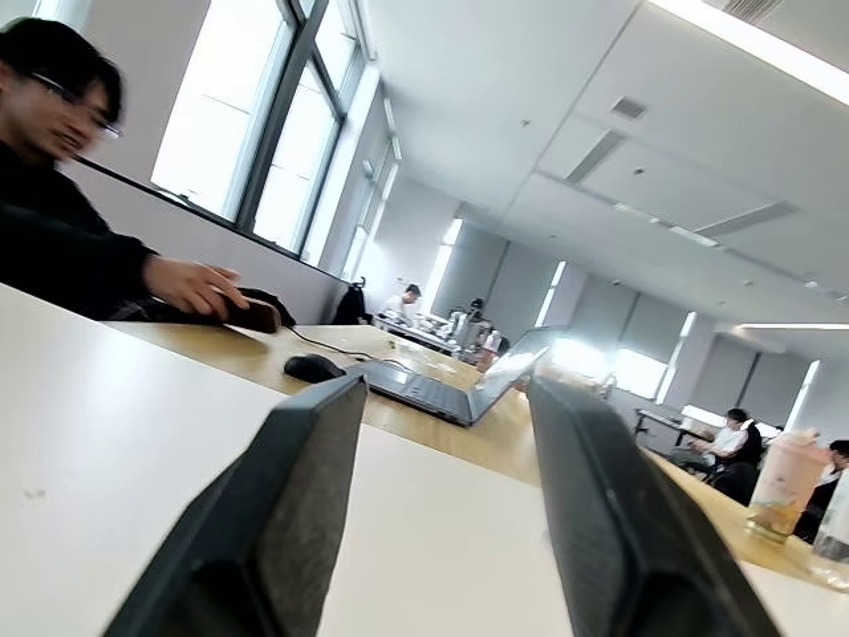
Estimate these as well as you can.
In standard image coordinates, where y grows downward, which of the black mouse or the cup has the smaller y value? the black mouse
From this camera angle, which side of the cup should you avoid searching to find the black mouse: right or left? right
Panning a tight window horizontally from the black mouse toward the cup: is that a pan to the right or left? right
